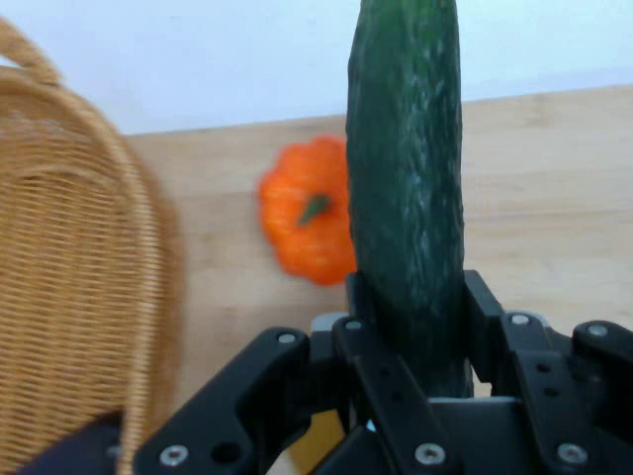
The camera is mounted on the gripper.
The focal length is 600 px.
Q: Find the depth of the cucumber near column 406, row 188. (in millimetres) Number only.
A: 160
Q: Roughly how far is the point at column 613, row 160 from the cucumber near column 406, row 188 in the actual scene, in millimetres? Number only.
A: 214
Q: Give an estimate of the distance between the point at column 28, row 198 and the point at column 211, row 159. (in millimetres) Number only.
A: 135
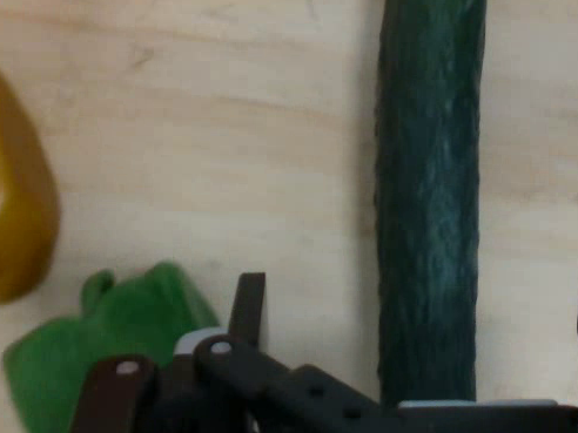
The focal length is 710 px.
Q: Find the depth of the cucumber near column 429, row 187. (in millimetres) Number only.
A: 240
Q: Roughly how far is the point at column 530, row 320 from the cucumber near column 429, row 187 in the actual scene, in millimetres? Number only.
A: 71
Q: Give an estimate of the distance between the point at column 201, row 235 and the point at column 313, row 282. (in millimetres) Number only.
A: 48
